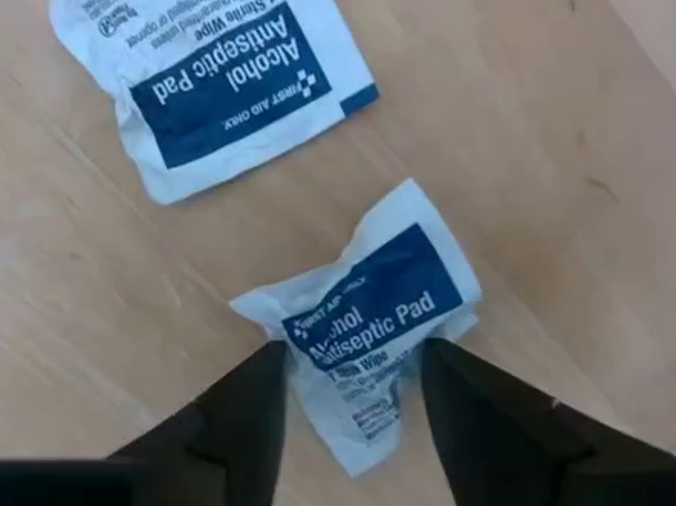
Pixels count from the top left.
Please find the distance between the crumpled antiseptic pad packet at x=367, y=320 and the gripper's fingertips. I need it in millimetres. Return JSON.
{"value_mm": 17}
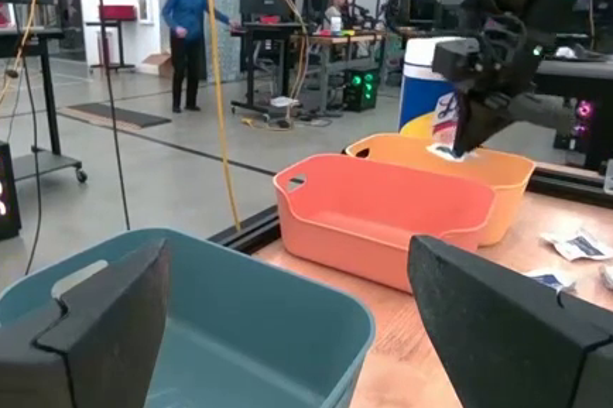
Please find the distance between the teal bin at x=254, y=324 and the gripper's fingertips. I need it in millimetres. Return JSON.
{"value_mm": 232}
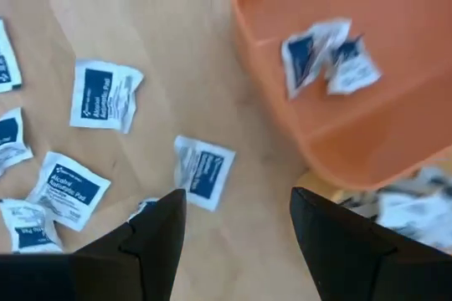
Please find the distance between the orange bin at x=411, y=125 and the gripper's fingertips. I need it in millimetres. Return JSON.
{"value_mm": 139}
